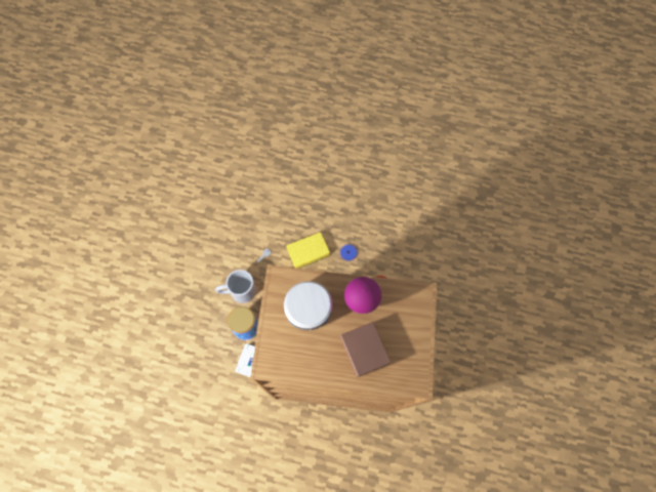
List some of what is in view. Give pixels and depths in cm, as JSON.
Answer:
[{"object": "sponge", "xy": [308, 250], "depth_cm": 154.8}, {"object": "ball", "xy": [363, 295], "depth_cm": 90.2}, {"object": "box", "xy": [365, 350], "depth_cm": 91.5}, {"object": "can", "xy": [243, 323], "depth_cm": 139.4}]

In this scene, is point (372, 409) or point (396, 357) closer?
point (396, 357)

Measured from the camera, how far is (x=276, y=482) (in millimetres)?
1364

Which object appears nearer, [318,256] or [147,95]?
[318,256]

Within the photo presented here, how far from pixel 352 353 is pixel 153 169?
3.466 feet

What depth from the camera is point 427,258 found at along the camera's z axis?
5.187ft

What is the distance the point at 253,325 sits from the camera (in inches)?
55.00

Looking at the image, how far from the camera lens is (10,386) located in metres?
1.434

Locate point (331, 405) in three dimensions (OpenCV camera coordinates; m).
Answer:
(0.010, 0.435, 1.425)

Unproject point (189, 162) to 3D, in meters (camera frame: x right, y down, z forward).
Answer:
(-0.446, -0.268, 1.679)

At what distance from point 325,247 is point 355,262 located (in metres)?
0.103

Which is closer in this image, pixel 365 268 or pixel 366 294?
pixel 366 294

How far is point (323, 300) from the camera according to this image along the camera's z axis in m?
0.929

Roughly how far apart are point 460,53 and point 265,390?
1.360 m

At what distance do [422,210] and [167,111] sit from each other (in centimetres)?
90.5

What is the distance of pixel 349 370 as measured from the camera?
923mm

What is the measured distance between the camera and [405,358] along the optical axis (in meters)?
0.932

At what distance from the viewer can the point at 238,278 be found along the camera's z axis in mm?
1521
